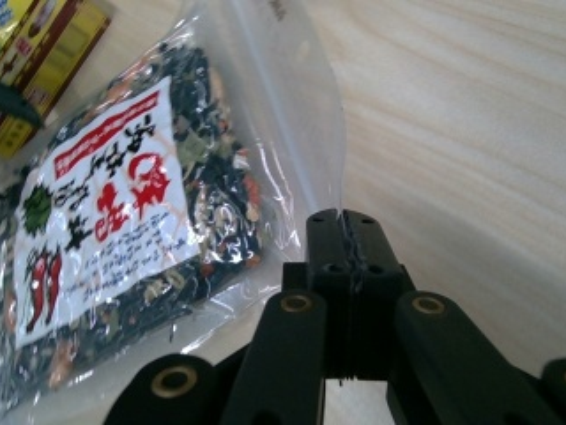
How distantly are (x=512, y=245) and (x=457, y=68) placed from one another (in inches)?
2.53

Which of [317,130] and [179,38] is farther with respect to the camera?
[179,38]

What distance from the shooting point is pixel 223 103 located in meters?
0.166

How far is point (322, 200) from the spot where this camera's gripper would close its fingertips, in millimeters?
28

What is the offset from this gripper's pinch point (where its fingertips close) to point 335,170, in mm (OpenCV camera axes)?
(5, -24, 29)

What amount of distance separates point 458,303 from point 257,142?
98 mm

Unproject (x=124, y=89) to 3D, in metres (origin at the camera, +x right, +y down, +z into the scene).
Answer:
(-0.082, -0.064, 0.204)

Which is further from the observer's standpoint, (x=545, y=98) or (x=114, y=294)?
(x=114, y=294)

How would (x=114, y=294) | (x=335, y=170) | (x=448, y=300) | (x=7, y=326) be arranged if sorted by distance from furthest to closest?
(x=7, y=326), (x=114, y=294), (x=335, y=170), (x=448, y=300)

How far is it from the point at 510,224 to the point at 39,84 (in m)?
0.287

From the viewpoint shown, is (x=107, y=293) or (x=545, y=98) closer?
(x=545, y=98)

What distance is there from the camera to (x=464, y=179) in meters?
0.120

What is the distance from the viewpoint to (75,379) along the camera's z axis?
0.169 m

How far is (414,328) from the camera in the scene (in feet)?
0.203

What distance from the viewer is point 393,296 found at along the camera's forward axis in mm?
74

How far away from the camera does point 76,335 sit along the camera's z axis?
168 millimetres

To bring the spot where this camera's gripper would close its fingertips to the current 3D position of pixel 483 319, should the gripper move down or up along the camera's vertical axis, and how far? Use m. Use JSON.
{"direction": "down", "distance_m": 0.022}

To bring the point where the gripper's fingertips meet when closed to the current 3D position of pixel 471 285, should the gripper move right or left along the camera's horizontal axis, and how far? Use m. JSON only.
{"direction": "right", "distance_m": 0.042}

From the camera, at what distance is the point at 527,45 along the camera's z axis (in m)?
0.121

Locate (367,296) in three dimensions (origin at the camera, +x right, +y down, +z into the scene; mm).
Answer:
(17, 17, 75)

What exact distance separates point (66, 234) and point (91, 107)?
0.244 ft

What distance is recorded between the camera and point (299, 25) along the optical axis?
0.573ft

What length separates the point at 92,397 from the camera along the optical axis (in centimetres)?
17.7

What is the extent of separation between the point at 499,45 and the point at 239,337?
137 millimetres

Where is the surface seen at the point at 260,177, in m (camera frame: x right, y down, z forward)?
(-0.009, -0.014, 0.154)

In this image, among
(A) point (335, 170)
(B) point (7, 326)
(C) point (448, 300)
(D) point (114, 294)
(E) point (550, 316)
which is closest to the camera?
(C) point (448, 300)

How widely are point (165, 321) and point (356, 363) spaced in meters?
0.092
